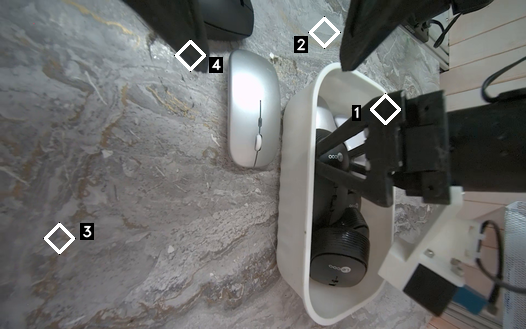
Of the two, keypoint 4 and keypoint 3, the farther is keypoint 3.
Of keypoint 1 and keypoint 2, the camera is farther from keypoint 2.
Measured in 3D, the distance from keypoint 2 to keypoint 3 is 35 cm.
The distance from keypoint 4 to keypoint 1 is 12 cm.
